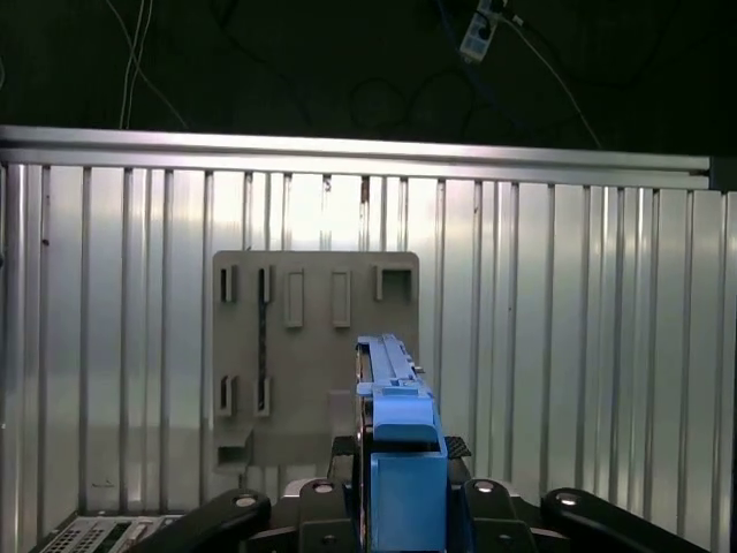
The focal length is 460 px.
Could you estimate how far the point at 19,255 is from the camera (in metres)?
0.450

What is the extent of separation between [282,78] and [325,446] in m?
1.142

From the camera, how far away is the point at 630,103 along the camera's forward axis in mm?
1385

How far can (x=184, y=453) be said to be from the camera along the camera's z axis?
463 mm

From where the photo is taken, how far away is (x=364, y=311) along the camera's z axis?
0.463 meters

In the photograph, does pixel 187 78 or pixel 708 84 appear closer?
pixel 187 78

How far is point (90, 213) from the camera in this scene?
457mm

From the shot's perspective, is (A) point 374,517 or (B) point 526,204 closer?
(A) point 374,517

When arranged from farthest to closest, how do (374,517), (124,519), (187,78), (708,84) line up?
1. (708,84)
2. (187,78)
3. (124,519)
4. (374,517)

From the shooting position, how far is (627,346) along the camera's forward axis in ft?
1.628

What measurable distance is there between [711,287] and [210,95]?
4.144 ft

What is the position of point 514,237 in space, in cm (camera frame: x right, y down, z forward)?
(15.9, -4.7, 49.0)

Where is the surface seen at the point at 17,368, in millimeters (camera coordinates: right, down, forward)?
(-348, 86, 452)

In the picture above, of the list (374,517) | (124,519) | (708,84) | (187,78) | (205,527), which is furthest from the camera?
(708,84)

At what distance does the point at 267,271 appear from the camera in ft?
1.431

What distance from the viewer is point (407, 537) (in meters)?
0.121

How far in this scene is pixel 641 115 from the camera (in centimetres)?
139.0

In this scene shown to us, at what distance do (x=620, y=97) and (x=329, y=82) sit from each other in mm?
882

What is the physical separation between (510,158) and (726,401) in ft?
1.189

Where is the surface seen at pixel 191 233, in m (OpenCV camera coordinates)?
(-0.176, -0.049, 0.462)

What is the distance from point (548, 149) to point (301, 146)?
0.860 ft

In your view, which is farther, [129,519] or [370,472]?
[129,519]

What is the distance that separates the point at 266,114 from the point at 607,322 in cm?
110.8
